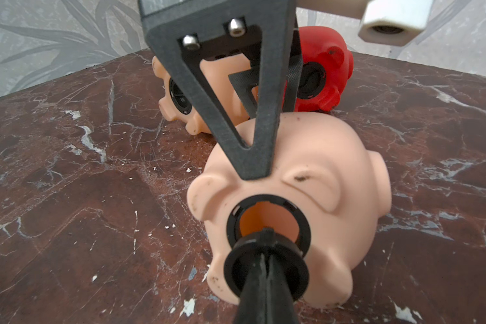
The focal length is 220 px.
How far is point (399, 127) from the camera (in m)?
0.277
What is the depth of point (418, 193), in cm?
20.5
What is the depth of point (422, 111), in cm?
29.8
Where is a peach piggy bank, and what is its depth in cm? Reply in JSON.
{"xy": [323, 197], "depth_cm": 10.3}
